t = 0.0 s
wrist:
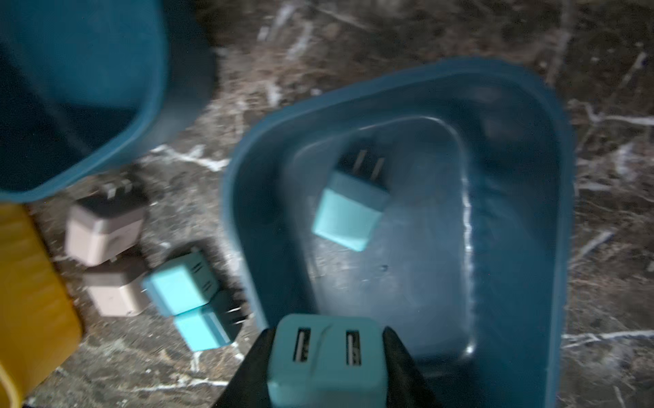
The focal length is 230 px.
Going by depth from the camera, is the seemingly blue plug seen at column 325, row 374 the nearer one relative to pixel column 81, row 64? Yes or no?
yes

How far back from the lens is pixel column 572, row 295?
approx. 18.2 centimeters

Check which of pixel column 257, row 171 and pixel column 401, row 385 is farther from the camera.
pixel column 257, row 171

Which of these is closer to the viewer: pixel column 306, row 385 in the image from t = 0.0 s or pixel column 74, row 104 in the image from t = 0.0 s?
pixel column 306, row 385 in the image from t = 0.0 s

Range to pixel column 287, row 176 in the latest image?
approx. 17.4 centimeters

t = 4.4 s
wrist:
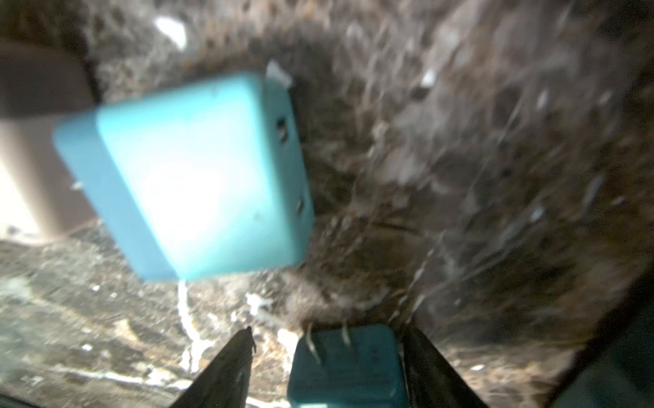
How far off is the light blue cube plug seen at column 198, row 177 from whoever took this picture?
approx. 4.5 centimeters

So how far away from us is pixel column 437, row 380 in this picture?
approx. 6.7 centimeters

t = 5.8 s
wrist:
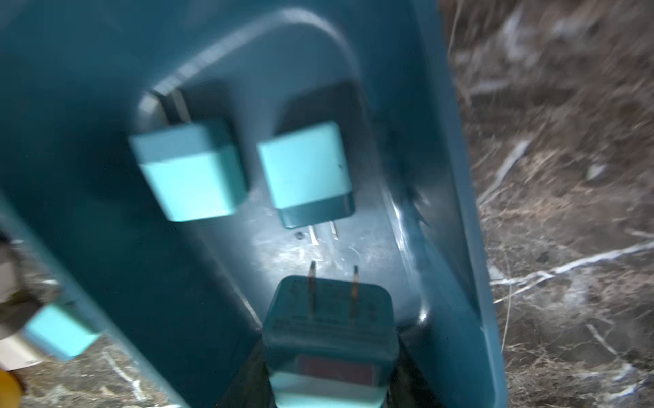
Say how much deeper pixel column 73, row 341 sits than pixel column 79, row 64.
approx. 8.4 centimeters

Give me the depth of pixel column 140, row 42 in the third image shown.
approx. 9.8 centimeters

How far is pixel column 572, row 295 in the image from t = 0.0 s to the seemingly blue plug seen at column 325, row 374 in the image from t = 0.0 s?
approx. 22.6 centimeters

